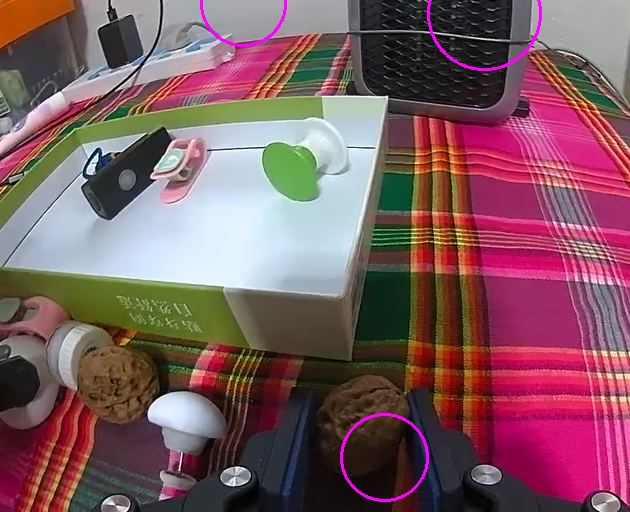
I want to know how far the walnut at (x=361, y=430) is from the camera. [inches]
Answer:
3.7 inches
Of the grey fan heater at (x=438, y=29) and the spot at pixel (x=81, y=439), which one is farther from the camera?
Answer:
the grey fan heater at (x=438, y=29)
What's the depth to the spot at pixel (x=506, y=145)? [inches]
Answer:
8.9 inches
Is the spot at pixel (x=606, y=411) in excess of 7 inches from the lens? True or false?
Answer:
false
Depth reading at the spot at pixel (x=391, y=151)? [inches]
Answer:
9.1 inches
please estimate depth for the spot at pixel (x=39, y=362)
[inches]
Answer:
5.3 inches
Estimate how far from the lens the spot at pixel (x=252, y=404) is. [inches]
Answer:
5.0 inches
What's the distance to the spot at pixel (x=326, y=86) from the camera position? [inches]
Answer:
12.6 inches
